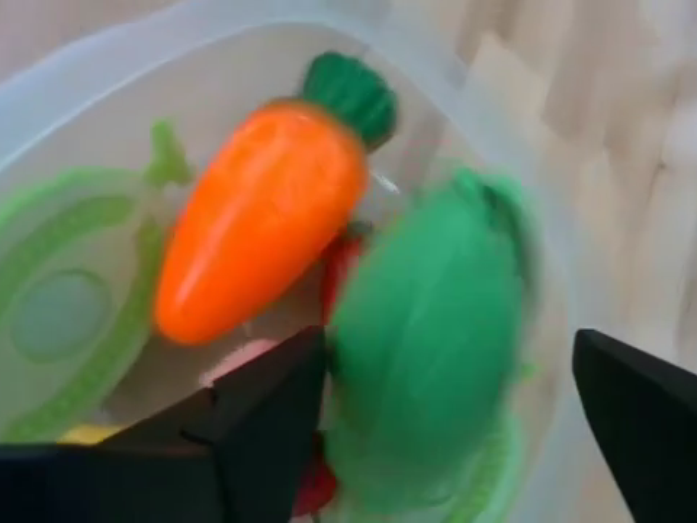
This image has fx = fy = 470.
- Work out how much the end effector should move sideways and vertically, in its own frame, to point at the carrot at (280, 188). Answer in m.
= left by 0.045 / up by 0.031
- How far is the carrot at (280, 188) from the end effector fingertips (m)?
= 0.064
